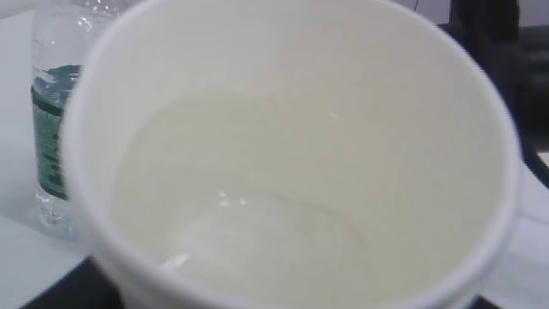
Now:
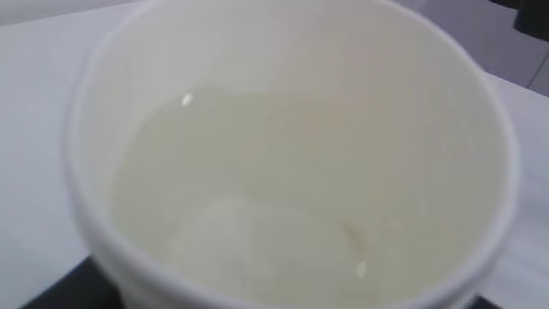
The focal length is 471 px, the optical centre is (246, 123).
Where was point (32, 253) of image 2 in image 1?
out of view
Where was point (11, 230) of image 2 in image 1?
out of view
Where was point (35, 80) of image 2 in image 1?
out of view
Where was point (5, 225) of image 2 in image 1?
out of view
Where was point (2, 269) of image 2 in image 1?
out of view
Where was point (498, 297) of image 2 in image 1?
out of view
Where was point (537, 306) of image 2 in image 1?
out of view
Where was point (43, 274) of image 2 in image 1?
out of view
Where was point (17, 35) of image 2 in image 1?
out of view
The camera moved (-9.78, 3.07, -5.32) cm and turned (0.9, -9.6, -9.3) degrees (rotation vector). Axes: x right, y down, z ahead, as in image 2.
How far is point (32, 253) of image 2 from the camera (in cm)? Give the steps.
Match in image 1: out of view, so can't triangulate
Depth ≈ 19.0 cm
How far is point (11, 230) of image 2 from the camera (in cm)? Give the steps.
Match in image 1: out of view, so can't triangulate
Depth ≈ 19.6 cm
